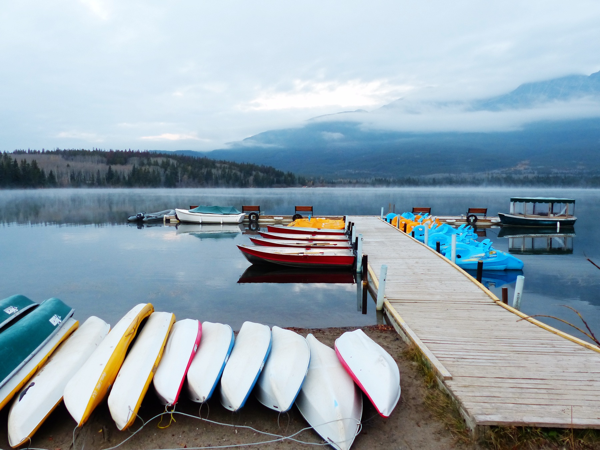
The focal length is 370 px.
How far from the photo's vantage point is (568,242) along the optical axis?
78.4ft

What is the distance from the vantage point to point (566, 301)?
442 inches

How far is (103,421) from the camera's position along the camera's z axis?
14.0ft

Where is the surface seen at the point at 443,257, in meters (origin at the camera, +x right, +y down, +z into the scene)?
(4.85, 1.11, 12.51)

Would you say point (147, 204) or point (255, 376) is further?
point (147, 204)

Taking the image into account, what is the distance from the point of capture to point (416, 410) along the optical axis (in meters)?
4.44

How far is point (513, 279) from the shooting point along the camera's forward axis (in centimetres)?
1412

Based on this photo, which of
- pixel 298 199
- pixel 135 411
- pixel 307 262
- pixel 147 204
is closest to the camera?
pixel 135 411

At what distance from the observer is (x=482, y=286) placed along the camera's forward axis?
8945mm

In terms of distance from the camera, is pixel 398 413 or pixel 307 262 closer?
pixel 398 413

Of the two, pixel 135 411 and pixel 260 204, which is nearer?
pixel 135 411

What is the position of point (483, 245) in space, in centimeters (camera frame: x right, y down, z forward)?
(818, 92, 1648)

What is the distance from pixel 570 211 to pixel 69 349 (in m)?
34.4

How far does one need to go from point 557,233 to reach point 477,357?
92.5 feet

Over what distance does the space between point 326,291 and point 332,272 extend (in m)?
2.37

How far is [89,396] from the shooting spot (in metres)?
4.02

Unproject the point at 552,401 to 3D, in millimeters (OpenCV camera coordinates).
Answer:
(2750, 1921, 4027)

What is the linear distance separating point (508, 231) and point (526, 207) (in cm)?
263

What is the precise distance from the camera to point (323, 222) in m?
22.3

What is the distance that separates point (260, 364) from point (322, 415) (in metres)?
1.01

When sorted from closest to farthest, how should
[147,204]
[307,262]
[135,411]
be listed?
[135,411], [307,262], [147,204]

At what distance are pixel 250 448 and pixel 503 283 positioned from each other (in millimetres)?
12450

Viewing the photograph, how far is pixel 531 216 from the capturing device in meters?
28.8
